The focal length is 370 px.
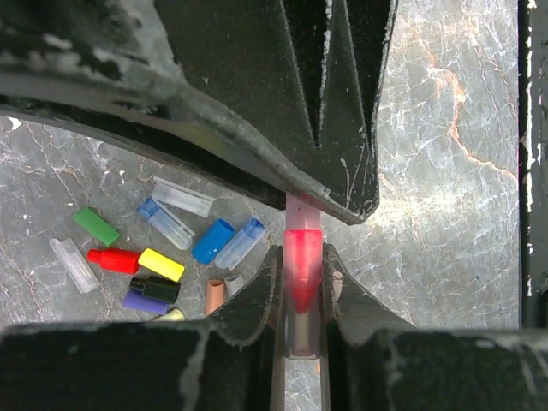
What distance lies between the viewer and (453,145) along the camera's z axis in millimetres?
257

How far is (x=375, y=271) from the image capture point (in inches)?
10.82

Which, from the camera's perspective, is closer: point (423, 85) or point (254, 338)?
point (254, 338)

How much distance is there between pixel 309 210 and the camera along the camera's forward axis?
11.2 centimetres

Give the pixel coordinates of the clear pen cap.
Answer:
(303, 339)

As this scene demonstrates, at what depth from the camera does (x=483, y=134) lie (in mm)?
255

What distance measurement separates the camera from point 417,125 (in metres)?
0.255

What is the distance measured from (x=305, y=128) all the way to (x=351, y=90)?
21mm

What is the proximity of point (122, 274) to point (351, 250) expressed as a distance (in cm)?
16.8

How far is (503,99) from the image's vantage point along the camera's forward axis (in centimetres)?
25.0

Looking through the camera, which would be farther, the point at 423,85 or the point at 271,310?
the point at 423,85

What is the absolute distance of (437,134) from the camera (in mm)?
256

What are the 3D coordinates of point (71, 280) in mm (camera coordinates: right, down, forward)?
(-146, 55, 282)

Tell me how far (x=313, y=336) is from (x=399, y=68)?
20.7 centimetres

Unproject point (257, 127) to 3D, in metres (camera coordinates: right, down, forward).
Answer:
(-0.003, -0.014, 0.064)

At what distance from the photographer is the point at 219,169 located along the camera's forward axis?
10.2 centimetres

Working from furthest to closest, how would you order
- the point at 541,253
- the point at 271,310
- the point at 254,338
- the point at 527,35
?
1. the point at 541,253
2. the point at 527,35
3. the point at 271,310
4. the point at 254,338

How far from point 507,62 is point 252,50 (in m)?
0.260
